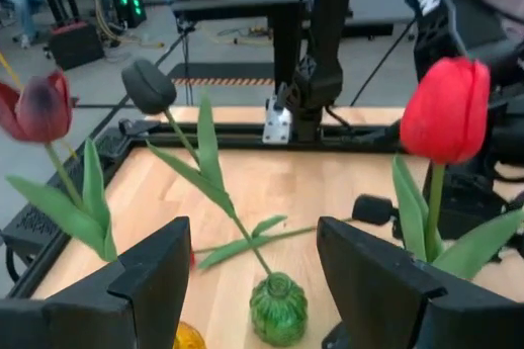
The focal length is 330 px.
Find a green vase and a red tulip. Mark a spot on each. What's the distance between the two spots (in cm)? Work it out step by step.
Green vase: at (277, 301), depth ≈ 34.4 cm
Red tulip: at (443, 120), depth ≈ 13.9 cm
Gap across the image ≈ 15.8 cm
Depth gap = 34.4 - 13.9 = 20.5 cm
Total distance = √(gap across the image² + depth gap²) = √(15.8² + 20.5²) = 25.9 cm
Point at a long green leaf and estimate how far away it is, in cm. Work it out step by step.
Location: (216, 195)
Opposite edges: (162, 150), (233, 208)
Apparent size = √((233 - 162)² + (208 - 150)²) = 92 px
Physical size ≈ 8.2 cm
Distance = focal length · physical size / apparent size = 330 · 8.2 / 92 = 29.4 cm
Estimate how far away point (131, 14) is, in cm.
449.9
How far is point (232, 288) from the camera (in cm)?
42.9
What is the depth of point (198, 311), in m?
0.410
